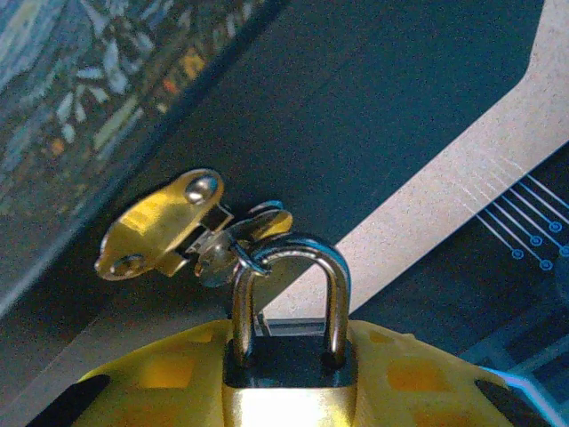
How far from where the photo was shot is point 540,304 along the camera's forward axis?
0.573 metres

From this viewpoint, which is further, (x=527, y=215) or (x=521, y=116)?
(x=527, y=215)

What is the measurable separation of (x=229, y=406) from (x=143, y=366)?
0.065 feet

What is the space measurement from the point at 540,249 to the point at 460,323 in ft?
0.613

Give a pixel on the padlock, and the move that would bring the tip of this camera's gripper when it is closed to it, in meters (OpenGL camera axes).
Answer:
(289, 365), offset (0.000, 0.006, 0.028)

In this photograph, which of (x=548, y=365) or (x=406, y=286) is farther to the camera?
(x=406, y=286)

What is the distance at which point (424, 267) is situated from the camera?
686 mm

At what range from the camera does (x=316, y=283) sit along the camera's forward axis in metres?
0.490

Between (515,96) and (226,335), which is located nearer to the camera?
(226,335)

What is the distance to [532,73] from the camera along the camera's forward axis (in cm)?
34.7

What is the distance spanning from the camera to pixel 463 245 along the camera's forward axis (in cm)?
65.6

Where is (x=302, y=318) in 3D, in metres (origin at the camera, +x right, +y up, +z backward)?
(0.031, -0.179, -0.585)

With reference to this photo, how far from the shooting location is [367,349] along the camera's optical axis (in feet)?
0.238

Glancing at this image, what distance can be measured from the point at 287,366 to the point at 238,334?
11 mm

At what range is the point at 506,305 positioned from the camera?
1.960 feet

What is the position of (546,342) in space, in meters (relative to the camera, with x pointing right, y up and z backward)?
(0.426, -0.210, -0.557)

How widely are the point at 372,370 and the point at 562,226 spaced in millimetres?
686

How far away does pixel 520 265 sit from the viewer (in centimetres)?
59.9

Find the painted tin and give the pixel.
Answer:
(80, 89)
